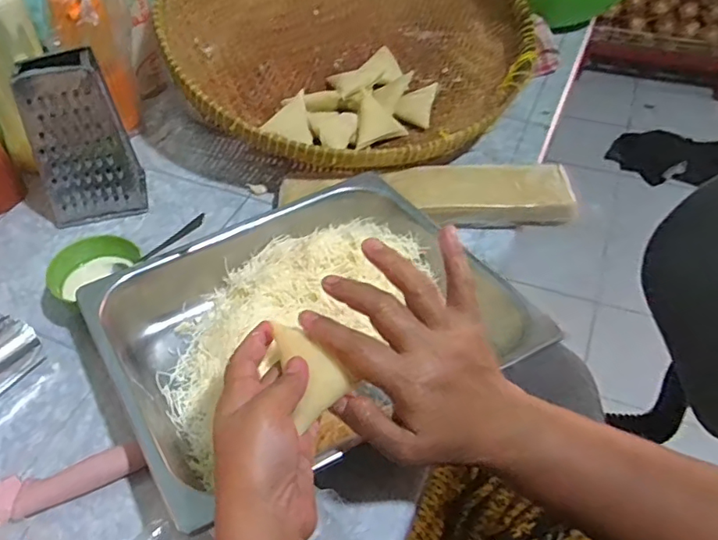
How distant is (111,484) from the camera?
391 mm

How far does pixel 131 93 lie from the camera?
0.717 meters

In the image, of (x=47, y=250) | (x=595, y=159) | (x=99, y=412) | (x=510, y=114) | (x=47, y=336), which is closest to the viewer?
(x=99, y=412)

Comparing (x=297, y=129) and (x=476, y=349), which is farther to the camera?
(x=297, y=129)

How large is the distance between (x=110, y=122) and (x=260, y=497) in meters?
0.454

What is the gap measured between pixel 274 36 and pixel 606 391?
126.7 centimetres

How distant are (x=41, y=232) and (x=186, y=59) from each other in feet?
0.924

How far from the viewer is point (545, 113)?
31.72 inches

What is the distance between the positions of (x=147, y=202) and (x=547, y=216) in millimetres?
439

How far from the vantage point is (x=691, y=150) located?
1996 mm

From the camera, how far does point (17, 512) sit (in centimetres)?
36.1

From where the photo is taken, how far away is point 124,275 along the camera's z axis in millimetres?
462

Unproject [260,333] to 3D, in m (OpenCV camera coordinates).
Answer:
(-0.068, 0.043, 0.366)

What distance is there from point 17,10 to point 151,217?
10.22 inches

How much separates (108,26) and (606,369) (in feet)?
4.660

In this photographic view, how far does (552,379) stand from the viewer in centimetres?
89.7

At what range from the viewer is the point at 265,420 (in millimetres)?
288

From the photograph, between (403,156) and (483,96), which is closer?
(403,156)

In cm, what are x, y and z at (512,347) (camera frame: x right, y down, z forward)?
(11.7, 6.4, 46.2)

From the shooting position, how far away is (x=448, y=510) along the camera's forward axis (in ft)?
2.419

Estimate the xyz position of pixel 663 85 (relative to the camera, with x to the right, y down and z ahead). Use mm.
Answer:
(1095, -658, 2409)

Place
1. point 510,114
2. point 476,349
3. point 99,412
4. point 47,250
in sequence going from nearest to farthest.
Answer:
point 476,349
point 99,412
point 47,250
point 510,114

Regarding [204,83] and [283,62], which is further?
[283,62]
